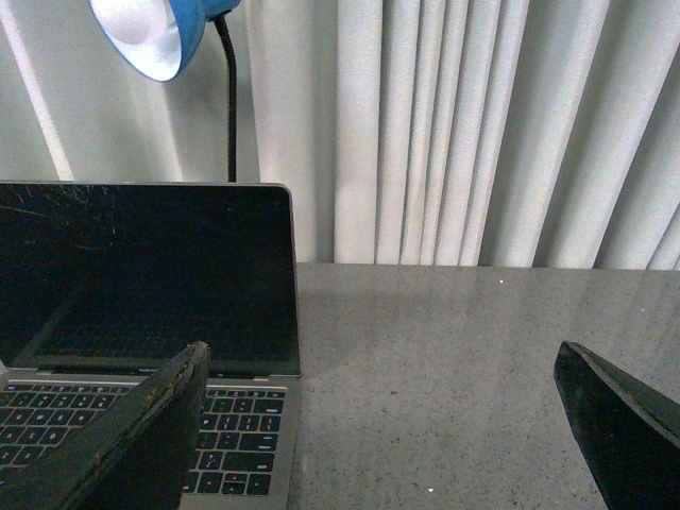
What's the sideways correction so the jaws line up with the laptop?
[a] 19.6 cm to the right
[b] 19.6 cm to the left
[b] 19.6 cm to the left
